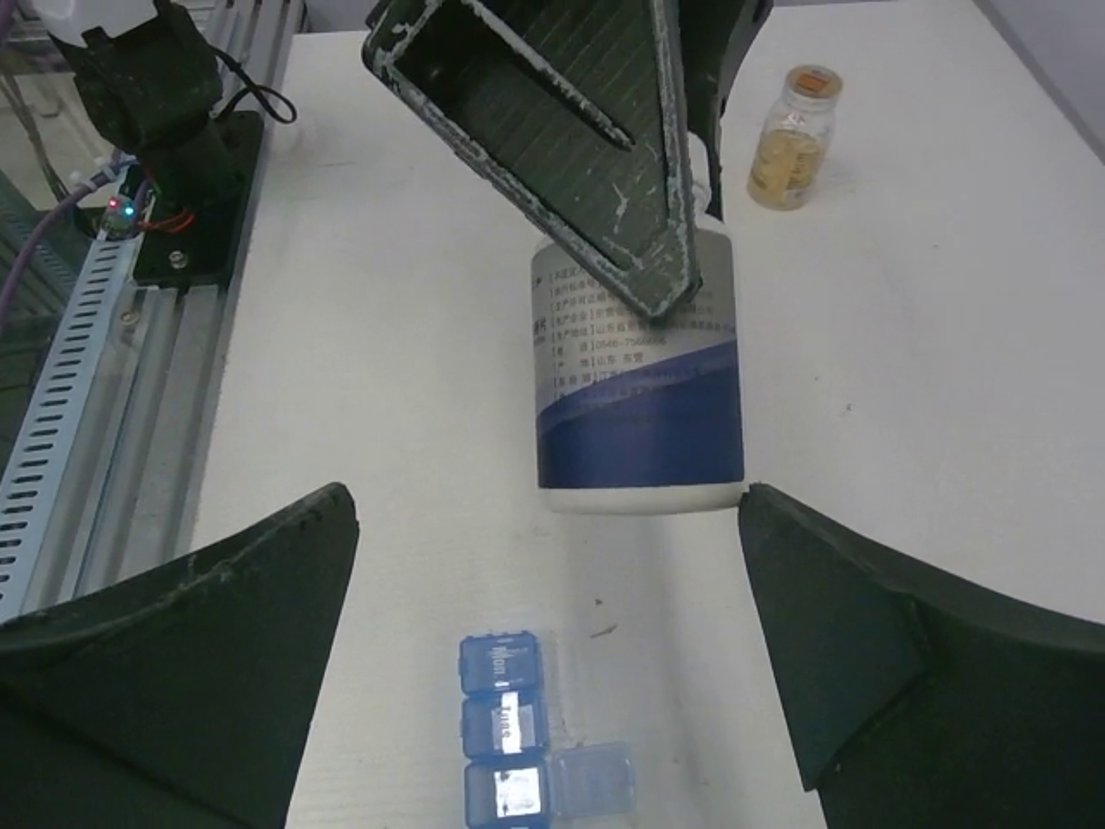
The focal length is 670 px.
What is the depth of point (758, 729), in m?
0.335
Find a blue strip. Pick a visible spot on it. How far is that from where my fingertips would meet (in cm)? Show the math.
Where the fingertips would meet: at (548, 499), depth ≈ 14.9 cm
Blue strip: at (674, 432), depth ≈ 13.9 cm
Forward = object depth − fingertip depth = 13.9 − 14.9 = -1.0 cm
Right of the fingertips ≈ 2.6 cm
Down from the fingertips ≈ -1.5 cm
Distance = √(forward² + right² + down²) = √((-1.0)² + 2.6² + (-1.5)²) = 3.2 cm
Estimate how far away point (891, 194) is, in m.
0.538
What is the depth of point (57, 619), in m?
0.076
